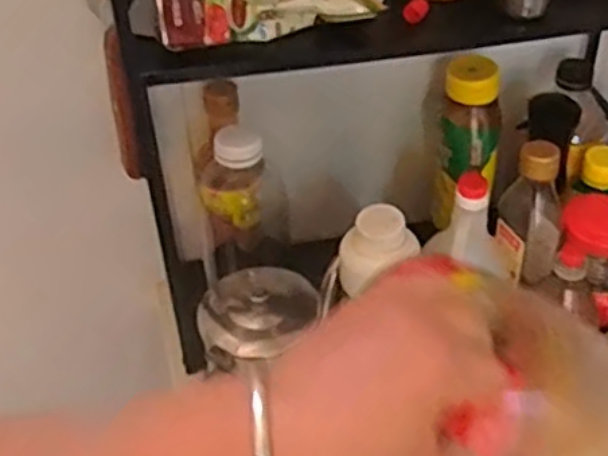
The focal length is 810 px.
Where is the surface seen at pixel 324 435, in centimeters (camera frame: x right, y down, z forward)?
(0.8, 7.7, 30.7)

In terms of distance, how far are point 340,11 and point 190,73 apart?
0.418 feet

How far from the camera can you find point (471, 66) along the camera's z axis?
788mm

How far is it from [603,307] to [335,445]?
1.805 feet

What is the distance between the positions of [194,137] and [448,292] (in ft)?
1.631

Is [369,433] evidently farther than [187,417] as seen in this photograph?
No

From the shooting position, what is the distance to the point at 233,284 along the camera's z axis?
29.04 inches

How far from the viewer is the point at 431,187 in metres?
0.921

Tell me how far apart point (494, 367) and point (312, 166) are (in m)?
0.611

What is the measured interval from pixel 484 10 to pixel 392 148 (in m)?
0.246

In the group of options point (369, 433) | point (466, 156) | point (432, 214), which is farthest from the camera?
point (432, 214)

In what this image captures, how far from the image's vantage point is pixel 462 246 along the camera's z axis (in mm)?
691

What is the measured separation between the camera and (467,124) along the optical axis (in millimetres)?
810

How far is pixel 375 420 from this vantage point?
309mm

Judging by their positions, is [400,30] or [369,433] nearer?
[369,433]

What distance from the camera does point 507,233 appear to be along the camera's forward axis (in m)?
0.780

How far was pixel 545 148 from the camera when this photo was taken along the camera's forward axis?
0.699 meters

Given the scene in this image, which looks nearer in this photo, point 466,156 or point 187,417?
point 187,417

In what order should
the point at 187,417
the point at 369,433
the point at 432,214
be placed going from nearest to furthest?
the point at 369,433 → the point at 187,417 → the point at 432,214

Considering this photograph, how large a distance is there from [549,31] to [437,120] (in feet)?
0.697

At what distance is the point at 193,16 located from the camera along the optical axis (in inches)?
24.56

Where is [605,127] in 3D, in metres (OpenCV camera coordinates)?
(0.328, -0.110, 0.838)

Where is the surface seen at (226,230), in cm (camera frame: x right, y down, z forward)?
(-7.5, 0.2, 83.3)
